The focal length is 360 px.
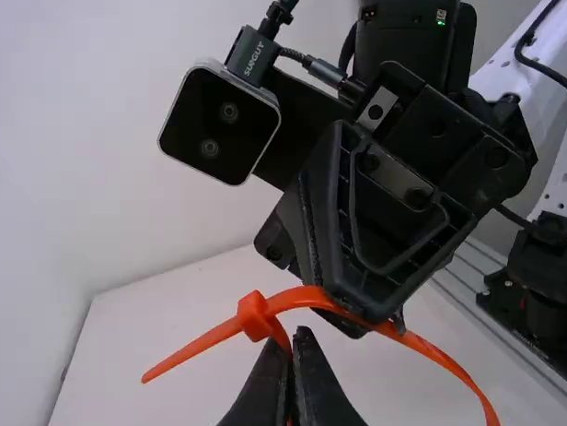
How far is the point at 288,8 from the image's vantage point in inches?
5.56

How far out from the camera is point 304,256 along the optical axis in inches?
3.86

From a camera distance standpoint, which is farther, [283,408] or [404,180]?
[404,180]

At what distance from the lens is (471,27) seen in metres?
0.213

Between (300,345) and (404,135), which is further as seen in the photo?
(404,135)

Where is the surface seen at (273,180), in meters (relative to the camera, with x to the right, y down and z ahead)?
(-0.005, -0.016, 0.175)

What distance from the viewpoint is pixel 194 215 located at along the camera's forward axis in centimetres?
87.2

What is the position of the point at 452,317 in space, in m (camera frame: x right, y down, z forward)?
(0.269, 0.166, 0.561)

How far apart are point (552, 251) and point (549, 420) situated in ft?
0.644

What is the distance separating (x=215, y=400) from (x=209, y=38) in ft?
2.174

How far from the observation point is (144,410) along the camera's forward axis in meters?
0.540

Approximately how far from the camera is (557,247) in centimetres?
37.1

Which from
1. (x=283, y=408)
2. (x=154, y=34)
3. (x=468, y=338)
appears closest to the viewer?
(x=283, y=408)

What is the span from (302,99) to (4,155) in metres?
0.793

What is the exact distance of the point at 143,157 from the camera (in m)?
0.788

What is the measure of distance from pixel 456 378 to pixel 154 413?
1.429 ft

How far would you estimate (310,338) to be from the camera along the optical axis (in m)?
0.084

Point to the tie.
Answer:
(254,314)
